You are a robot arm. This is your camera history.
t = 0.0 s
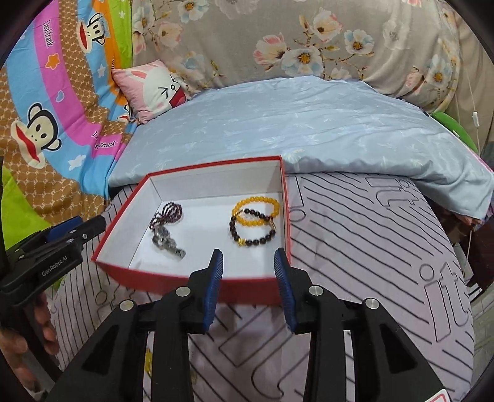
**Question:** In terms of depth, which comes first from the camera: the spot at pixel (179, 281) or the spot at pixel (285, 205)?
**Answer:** The nearer one is the spot at pixel (179, 281).

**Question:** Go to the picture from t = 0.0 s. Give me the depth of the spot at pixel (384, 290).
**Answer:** Looks like 15.4 centimetres.

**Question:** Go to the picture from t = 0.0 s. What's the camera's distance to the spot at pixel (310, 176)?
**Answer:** About 31.4 centimetres.

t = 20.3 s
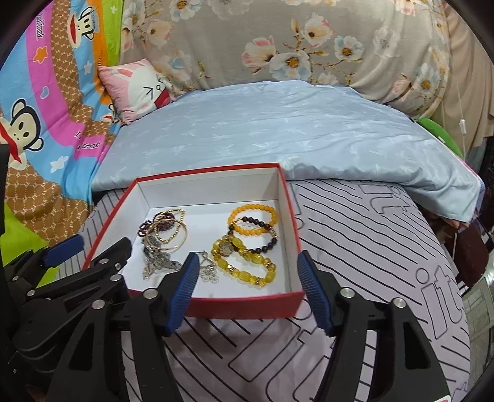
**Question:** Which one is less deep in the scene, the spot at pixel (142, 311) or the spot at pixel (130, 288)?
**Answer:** That would be the spot at pixel (142, 311).

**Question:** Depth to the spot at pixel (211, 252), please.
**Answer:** The spot at pixel (211, 252) sits about 22.7 centimetres away.

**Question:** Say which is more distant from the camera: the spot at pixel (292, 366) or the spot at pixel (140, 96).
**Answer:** Probably the spot at pixel (140, 96).

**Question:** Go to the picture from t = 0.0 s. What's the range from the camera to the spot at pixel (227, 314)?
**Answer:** About 17.4 centimetres.

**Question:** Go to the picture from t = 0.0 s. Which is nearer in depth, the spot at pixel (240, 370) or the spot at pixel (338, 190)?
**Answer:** The spot at pixel (240, 370), I think.

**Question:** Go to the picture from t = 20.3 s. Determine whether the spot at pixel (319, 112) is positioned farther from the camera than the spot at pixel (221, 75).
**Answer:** nope

